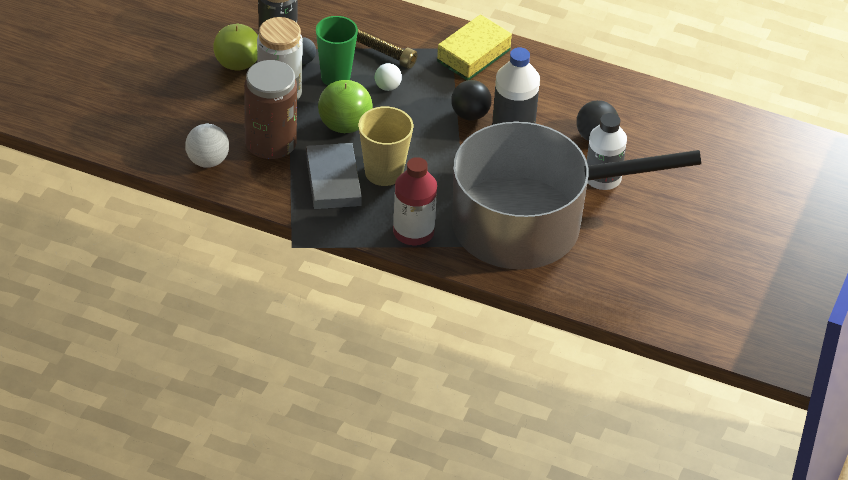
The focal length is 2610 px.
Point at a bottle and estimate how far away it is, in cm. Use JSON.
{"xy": [415, 204], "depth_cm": 383.0}
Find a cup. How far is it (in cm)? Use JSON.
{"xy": [336, 47], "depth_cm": 405.2}
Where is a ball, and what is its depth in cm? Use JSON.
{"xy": [388, 77], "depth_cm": 409.4}
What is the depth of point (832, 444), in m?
4.131
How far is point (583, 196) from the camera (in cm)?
384.4
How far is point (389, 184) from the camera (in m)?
3.976
